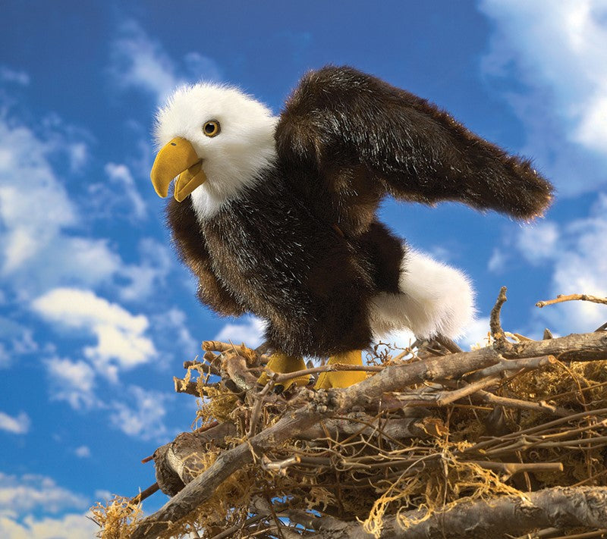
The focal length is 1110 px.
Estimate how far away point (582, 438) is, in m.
1.03
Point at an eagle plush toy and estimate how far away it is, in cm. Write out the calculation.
Location: (324, 208)
Edge pixels: (154, 184), (536, 214)
Size in pixels = sqrt((536 - 154)**2 + (214 - 184)**2) = 383 px
Actual size ~ 41.0 cm
Distance from the camera = focal length * actual size / size in pixels = 1110 * 41.0 / 383 = 118.8 cm
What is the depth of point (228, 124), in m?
1.21
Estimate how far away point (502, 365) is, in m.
0.99
